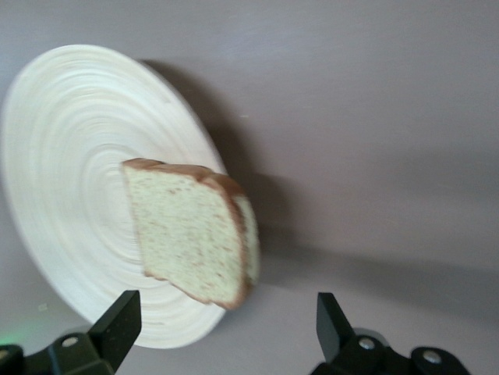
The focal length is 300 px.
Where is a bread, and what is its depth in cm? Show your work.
Location: (195, 220)
Endpoints: (182, 165), (211, 301)
Size in pixels = √((211 − 182)² + (301 − 165)²) = 139 px
Actual size ≈ 10.8 cm
Distance = focal length × actual size ÷ size in pixels = 300 × 10.8 ÷ 139 = 23.3 cm
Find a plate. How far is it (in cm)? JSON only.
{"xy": [87, 109], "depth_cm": 27.3}
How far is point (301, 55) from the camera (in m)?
0.213
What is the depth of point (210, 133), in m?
0.261
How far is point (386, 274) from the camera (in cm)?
22.8
